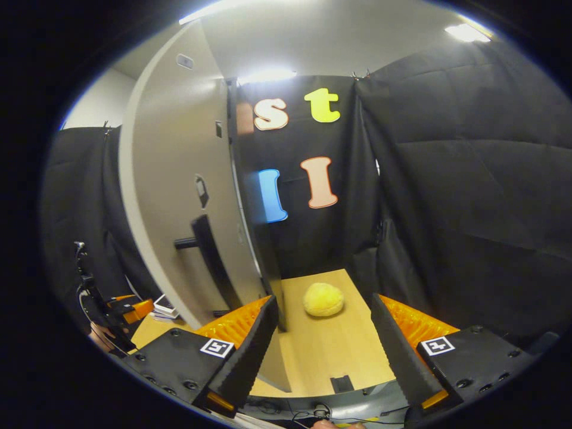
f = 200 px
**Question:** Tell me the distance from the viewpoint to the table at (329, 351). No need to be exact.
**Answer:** 18 inches.

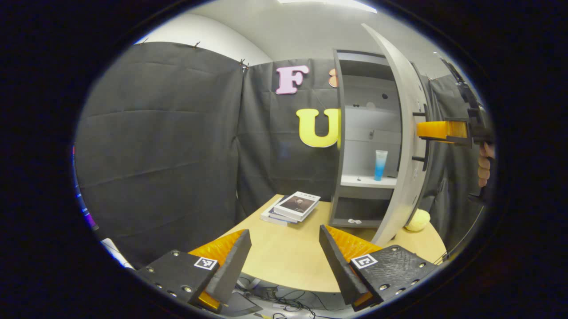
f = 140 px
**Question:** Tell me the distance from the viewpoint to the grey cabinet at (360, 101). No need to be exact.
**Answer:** 27 inches.

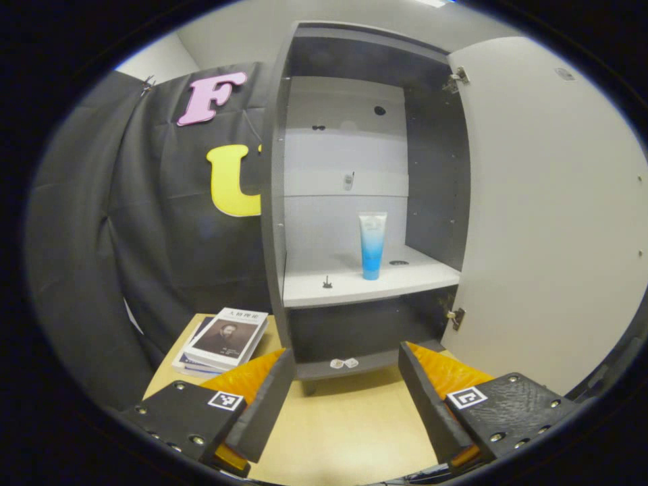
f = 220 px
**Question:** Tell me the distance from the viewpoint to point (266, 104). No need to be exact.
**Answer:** 10 inches.

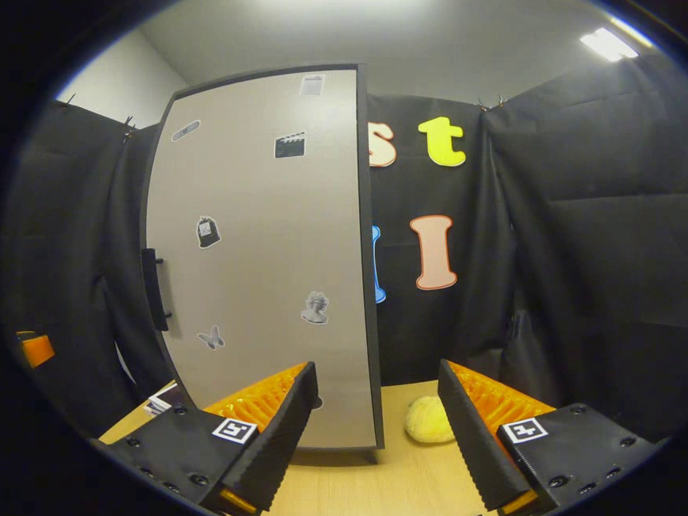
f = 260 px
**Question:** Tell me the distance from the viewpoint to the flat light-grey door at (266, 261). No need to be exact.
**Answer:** 13 inches.

